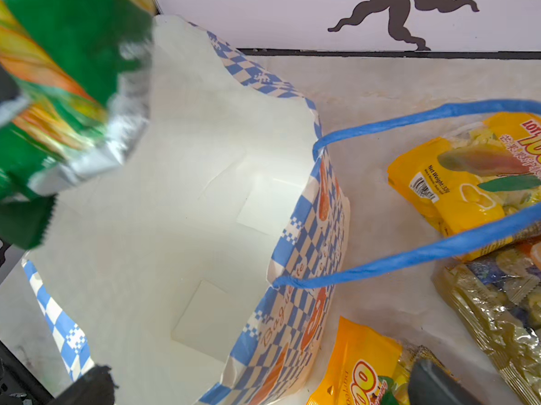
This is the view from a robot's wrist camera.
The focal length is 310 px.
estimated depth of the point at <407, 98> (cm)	51.6
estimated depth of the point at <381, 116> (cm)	51.3
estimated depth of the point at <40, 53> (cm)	7.4
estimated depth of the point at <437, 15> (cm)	54.0
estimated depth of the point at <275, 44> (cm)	72.2
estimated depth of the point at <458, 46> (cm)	56.0
